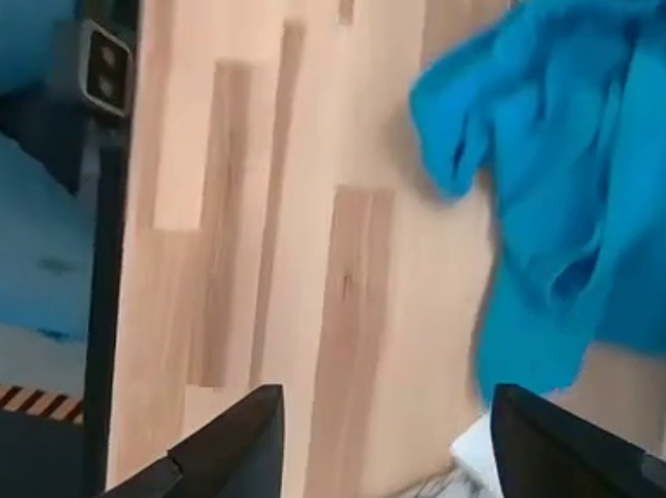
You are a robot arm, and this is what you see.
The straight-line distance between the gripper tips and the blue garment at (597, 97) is 0.247 m.
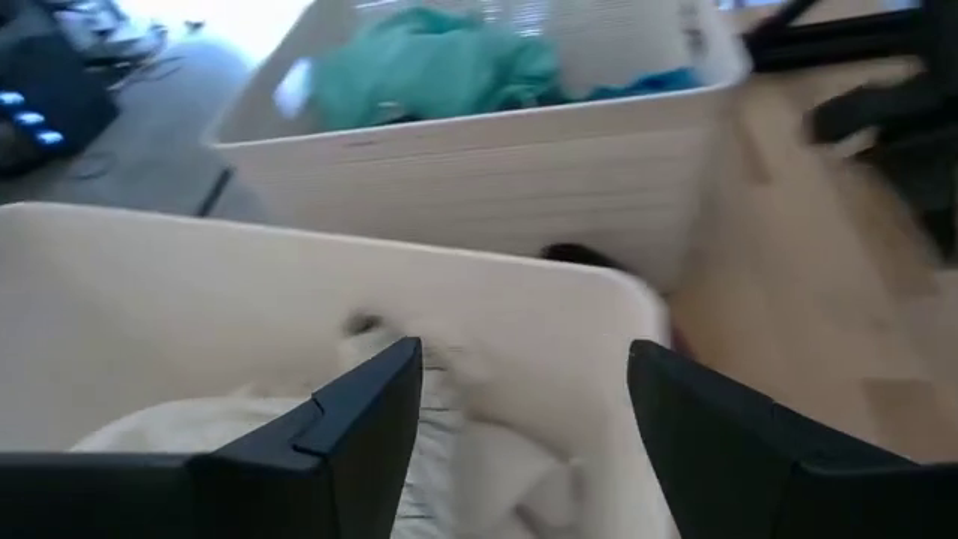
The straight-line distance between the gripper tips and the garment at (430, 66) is 0.404 m.
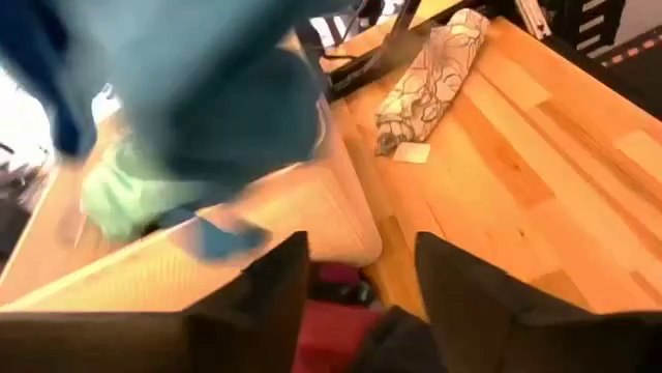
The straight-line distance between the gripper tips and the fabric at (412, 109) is 0.420 m.
